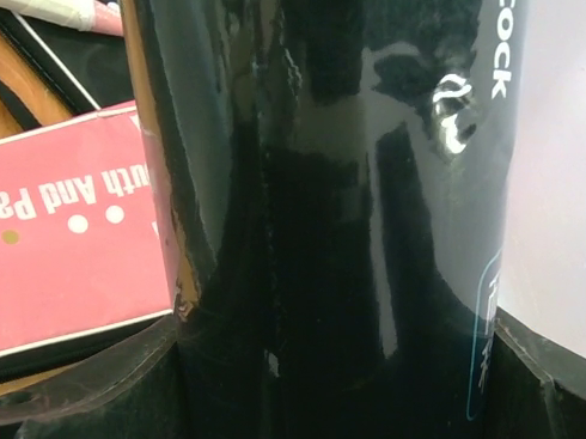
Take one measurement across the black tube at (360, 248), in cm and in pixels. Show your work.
Real size ≈ 5.7 cm
Edge pixels: (164, 248), (499, 248)
Size in the image = 499 - 164 = 335 px
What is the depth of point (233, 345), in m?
0.084
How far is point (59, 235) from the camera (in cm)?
31.1
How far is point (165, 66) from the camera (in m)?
0.070
